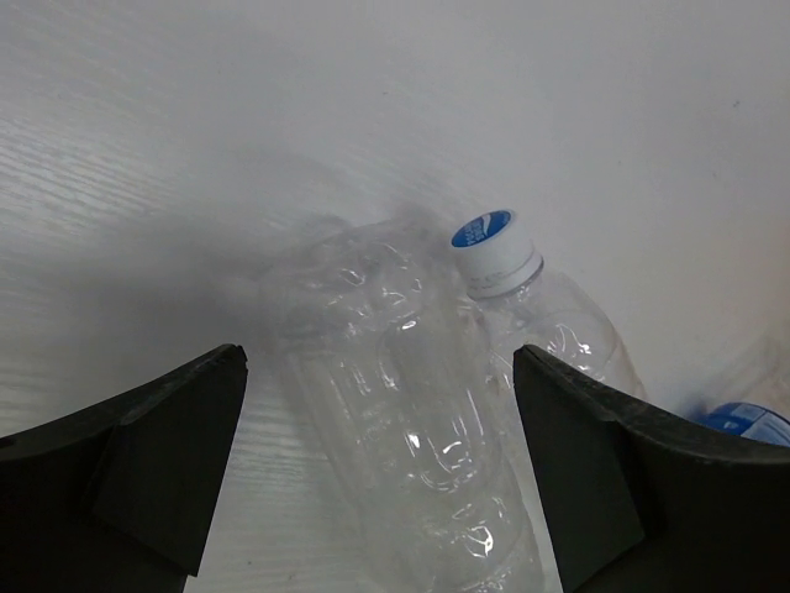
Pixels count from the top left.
Using the usual image convention with the origin at the top-left corner, which has a smaller row index: the blue-and-white cap at 498,258 or the bottle at 374,351? Return JSON.
Answer:
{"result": "the blue-and-white cap"}
If the bottle at 374,351 should be pushed away from the blue-and-white cap at 498,258, do the fingers go on its left or right side in the camera image? Return JSON.
Answer:
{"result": "right"}
Which side of the blue-and-white cap at 498,258 would I tap, left or right as seen in the image, to move it closer to the bottle at 374,351? Return JSON.
Answer:
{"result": "right"}
